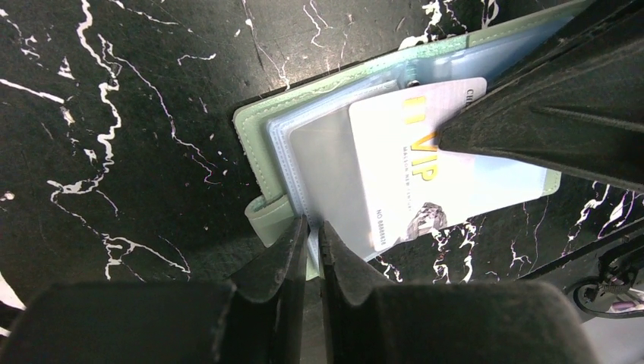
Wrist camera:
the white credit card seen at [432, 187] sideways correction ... Right by 6cm
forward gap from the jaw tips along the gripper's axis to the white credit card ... 2cm
